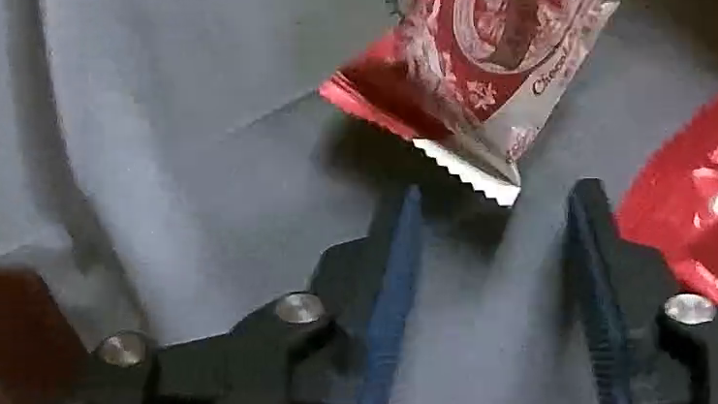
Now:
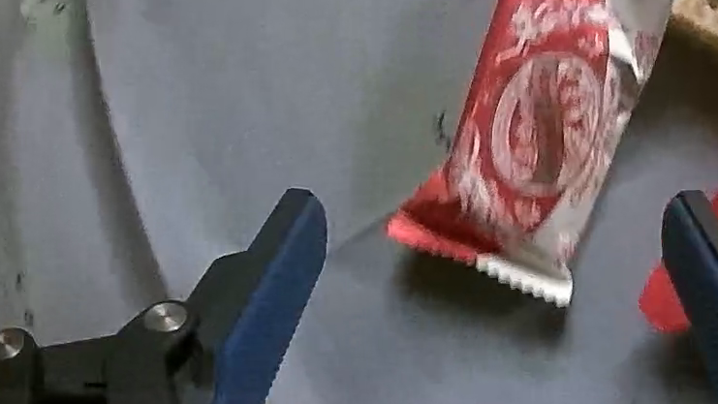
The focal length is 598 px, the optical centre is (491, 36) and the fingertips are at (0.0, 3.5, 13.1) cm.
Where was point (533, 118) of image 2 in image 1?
out of view
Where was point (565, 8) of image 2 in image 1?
out of view
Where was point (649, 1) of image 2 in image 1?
out of view
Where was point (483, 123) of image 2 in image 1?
out of view
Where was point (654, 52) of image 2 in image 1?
out of view
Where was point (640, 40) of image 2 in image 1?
out of view
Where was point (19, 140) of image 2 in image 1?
out of view
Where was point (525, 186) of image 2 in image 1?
[484, 63]
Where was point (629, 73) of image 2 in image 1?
out of view
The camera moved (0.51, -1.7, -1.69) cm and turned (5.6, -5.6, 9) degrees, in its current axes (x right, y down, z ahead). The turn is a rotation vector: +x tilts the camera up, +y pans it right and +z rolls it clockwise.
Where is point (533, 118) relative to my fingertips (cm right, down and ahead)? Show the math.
Match in image 1: out of view, so can't triangulate
Depth by eye ≈ 13.9 cm
Right of the camera = (x - centre x) · depth / focal length = (533 - 491) · 13.9 / 598 = 1.0 cm
Down from the camera = (y - centre y) · depth / focal length = (118 - 36) · 13.9 / 598 = 1.9 cm
From the fingertips = (right, down, depth) - fingertips = (1.0, 1.9, 13.9) - (0.0, 3.5, 13.1) = (1.0, -1.6, 0.8) cm
Between the fingers? maybe
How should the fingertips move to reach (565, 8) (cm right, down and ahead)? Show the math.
Match in image 1: out of view, so can't triangulate
Depth by eye ≈ 14.3 cm
Right of the camera = (x - centre x) · depth / focal length = (565 - 491) · 14.3 / 598 = 1.8 cm
Down from the camera = (y - centre y) · depth / focal length = (8 - 36) · 14.3 / 598 = -0.7 cm
From the fingertips = (right, down, depth) - fingertips = (1.8, -0.7, 14.3) - (0.0, 3.5, 13.1) = (1.8, -4.2, 1.2) cm
Between the fingers? no
